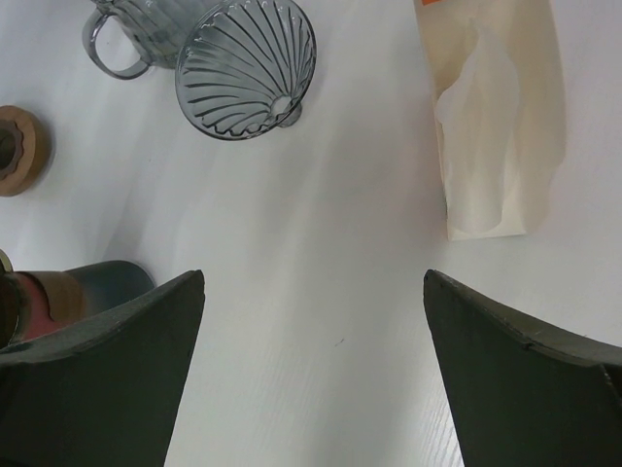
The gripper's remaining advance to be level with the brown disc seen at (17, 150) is 24cm.
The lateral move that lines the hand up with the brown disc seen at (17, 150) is 32cm to the left.
